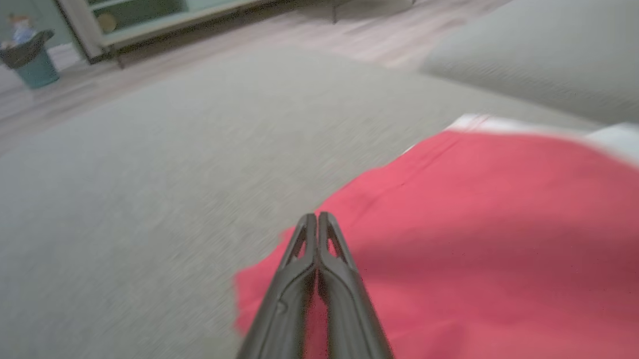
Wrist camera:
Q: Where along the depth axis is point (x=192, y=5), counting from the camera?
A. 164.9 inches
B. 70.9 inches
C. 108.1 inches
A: B.
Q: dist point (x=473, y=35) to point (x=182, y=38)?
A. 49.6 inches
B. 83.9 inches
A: B.
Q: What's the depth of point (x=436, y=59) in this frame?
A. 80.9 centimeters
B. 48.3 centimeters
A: B.
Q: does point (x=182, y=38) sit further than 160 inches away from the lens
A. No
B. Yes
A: A.
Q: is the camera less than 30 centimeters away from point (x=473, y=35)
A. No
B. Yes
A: A.
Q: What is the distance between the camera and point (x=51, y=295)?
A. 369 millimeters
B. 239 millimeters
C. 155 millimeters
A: C.
